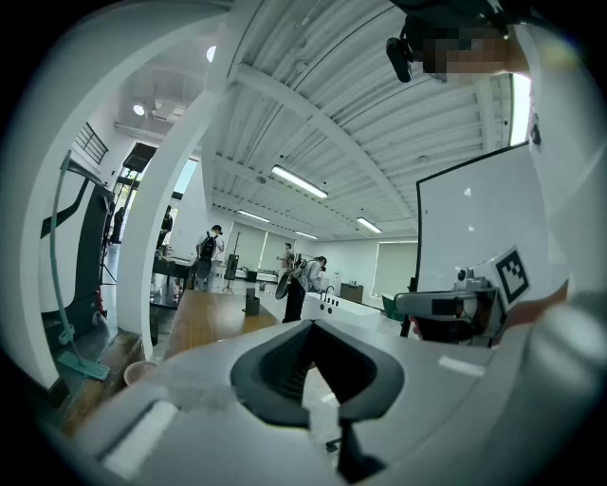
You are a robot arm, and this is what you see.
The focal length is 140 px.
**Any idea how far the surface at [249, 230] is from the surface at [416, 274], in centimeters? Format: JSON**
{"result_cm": 558}

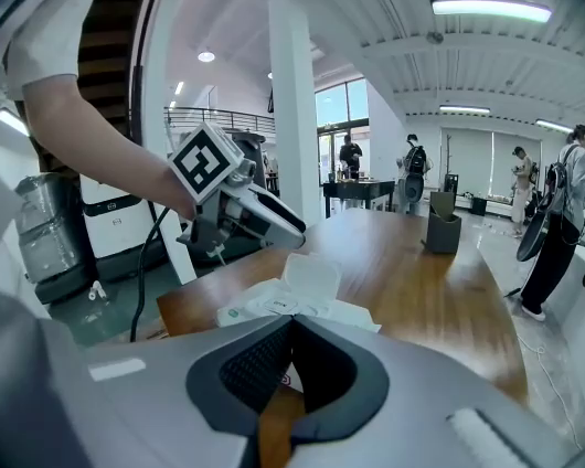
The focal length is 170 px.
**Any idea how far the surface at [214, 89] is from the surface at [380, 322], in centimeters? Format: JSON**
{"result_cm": 700}

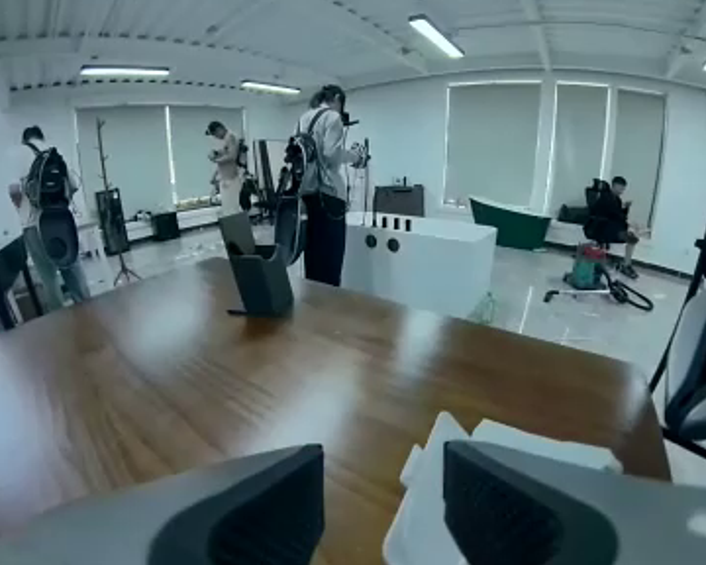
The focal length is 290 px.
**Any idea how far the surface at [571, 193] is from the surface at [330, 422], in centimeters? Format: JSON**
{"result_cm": 468}

